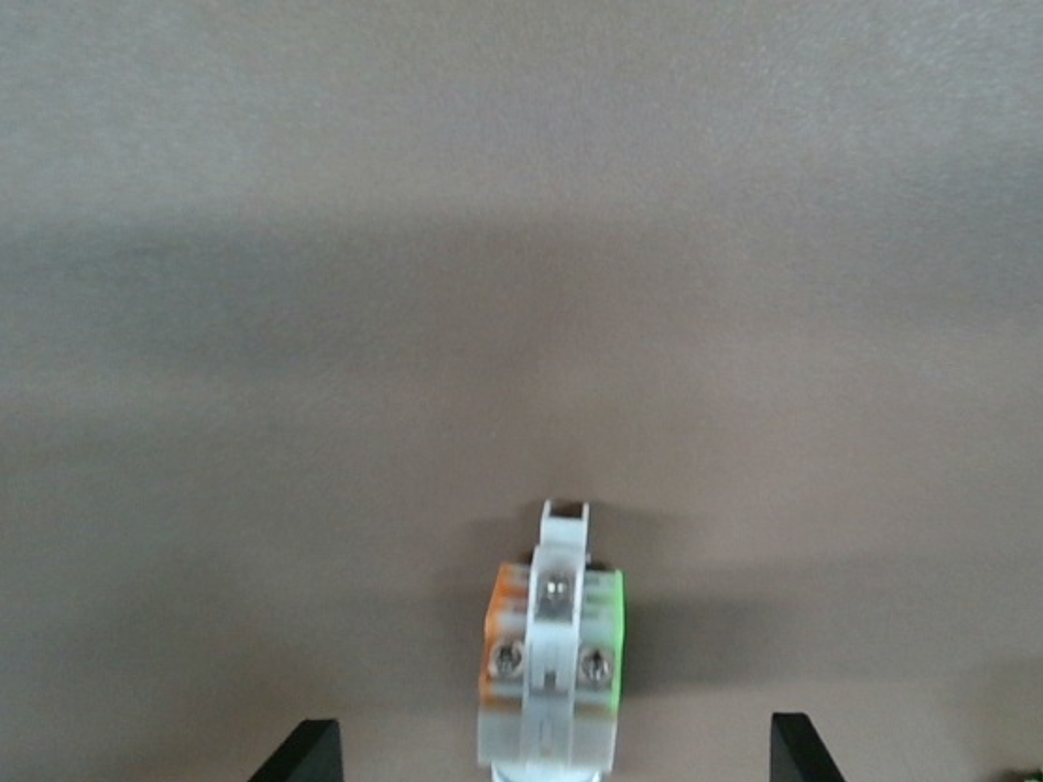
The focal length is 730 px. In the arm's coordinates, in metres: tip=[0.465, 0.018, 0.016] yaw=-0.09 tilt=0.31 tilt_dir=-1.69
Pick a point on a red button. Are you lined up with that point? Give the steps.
Red button: at (550, 683)
Going straight down, the gripper lands at: (560, 733)
Error right in the picture ≈ -0.001 m
Error up in the picture ≈ 0.020 m
Picture right, in the arm's axes = (cos(yaw), sin(yaw)) = (cos(-0.09), sin(-0.09)) = (0.996, -0.090)
Picture up, in the arm's axes = (-sin(yaw), cos(yaw)) = (0.090, 0.996)
Move = error right × picture right + error up × picture up = -0.001 × (0.996, -0.090) + 0.020 × (0.090, 0.996) = (0.001, 0.020) m
Goal = tip + move = (0.465, 0.018) + (0.001, 0.020) = (0.466, 0.038) m
Length of the move = √(0.001² + 0.020²) = 0.02002 m
Lined up (within 0.02 m)? 0.02002 ≥ 0.02, so no
